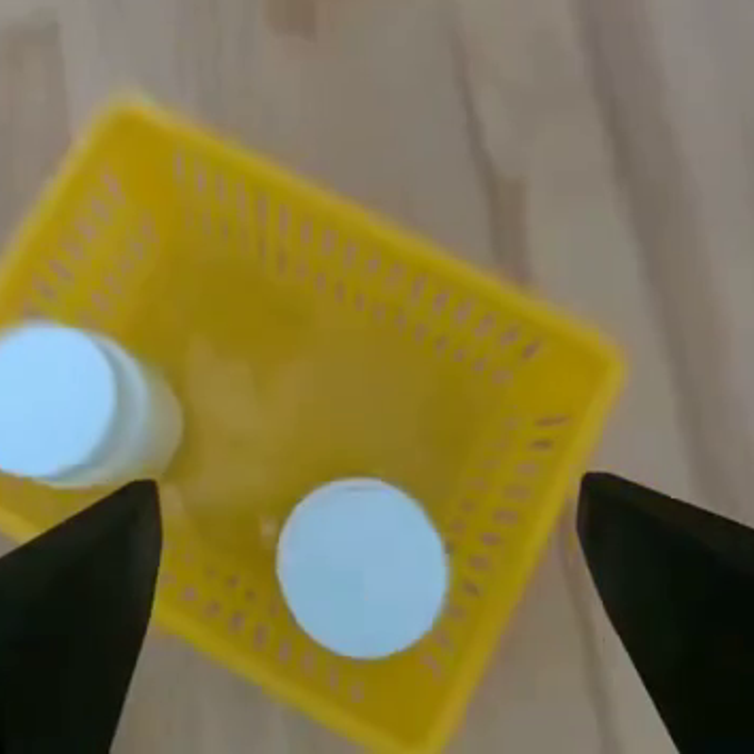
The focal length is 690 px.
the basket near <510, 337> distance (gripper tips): 9.3 cm
